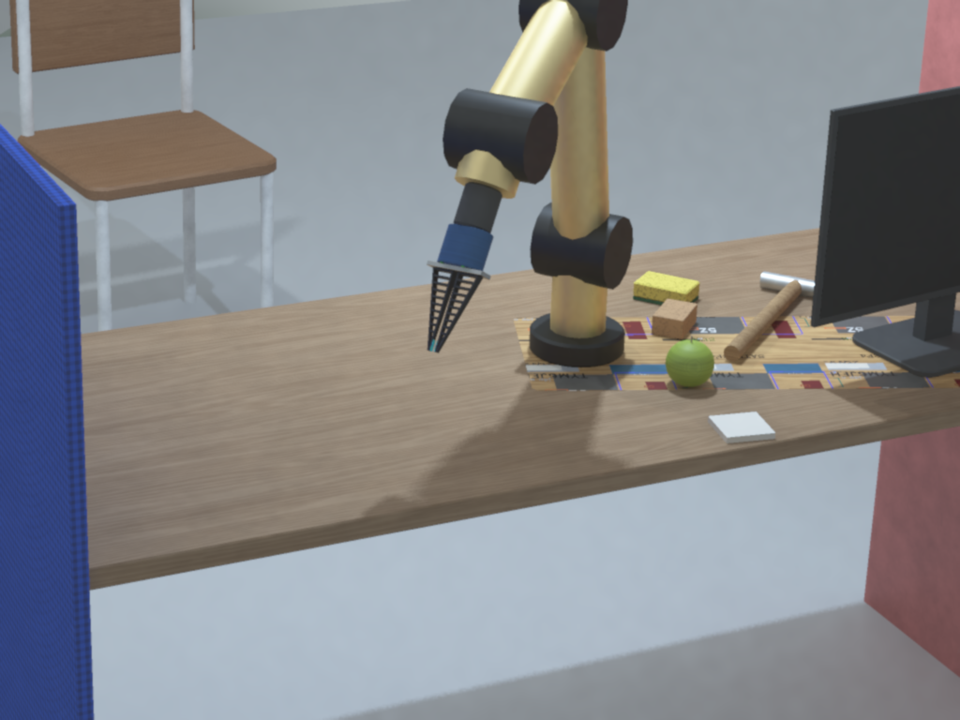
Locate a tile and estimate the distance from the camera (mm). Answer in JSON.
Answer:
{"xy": [741, 427], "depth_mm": 3242}

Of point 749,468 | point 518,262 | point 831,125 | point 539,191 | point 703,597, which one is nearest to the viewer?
point 831,125

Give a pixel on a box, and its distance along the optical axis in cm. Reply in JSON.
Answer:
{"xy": [674, 319], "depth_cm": 353.3}

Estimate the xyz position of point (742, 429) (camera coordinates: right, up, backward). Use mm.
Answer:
(350, -93, -3236)

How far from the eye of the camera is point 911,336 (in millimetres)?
3556

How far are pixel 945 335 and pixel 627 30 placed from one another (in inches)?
175.29

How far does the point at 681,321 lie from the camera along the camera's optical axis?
3.53 meters

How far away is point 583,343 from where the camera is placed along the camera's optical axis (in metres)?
3.42

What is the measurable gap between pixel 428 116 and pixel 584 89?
373.3 cm

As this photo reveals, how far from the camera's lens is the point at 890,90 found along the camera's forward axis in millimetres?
7355

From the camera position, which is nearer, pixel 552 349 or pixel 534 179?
pixel 534 179

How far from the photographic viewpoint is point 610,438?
10.560 ft

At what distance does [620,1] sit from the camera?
3221 mm

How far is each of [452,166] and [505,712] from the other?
4.013 feet

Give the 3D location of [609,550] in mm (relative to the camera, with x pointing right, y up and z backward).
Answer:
(242, -356, -4528)

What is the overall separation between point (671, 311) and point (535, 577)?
1.00 metres

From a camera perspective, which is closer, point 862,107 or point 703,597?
point 862,107

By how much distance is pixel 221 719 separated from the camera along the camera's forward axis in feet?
12.93

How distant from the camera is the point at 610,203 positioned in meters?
6.32
